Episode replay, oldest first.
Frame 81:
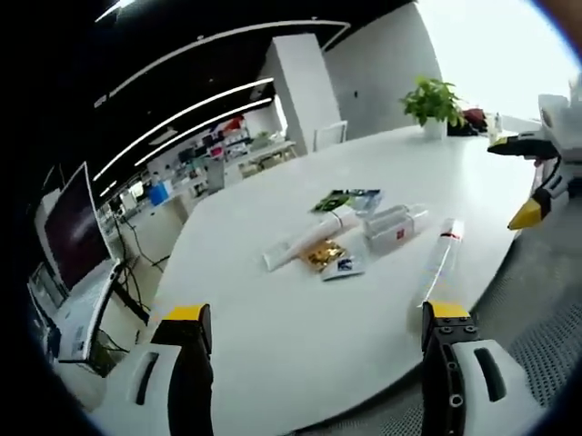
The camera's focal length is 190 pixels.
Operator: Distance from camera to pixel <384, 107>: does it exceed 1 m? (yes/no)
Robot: Yes
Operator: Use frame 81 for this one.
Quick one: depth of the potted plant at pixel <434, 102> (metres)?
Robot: Roughly 0.7 m
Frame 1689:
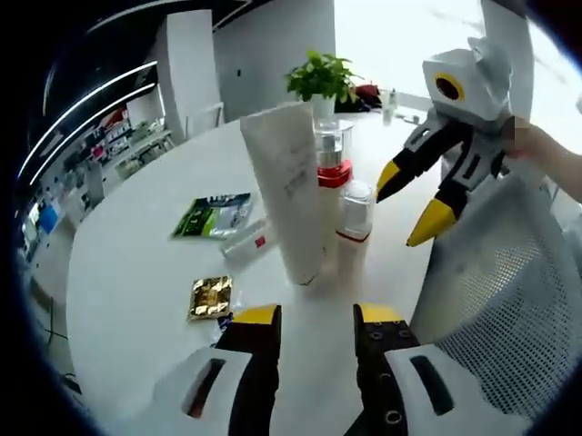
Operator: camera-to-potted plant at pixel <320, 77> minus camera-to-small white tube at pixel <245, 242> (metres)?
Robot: Roughly 0.5 m
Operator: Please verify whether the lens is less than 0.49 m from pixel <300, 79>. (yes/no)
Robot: No
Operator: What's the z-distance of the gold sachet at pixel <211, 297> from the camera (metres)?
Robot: Roughly 0.2 m
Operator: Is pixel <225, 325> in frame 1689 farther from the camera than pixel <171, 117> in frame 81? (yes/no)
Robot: No
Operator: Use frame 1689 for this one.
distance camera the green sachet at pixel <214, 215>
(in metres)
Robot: Roughly 0.3 m
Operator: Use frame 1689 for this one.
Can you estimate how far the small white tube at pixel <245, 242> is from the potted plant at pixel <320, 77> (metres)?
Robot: Roughly 0.9 m
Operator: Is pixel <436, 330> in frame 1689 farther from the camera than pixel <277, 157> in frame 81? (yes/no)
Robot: No
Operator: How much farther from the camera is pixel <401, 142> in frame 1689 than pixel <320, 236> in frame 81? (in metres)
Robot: 0.2 m
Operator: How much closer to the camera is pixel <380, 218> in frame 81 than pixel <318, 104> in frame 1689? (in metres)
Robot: 0.5 m
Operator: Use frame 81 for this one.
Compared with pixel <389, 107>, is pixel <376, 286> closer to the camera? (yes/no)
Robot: Yes
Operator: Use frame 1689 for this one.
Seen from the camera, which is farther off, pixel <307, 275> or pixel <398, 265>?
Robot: Pixel <398, 265>
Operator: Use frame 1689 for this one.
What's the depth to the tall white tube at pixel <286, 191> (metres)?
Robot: Roughly 0.1 m
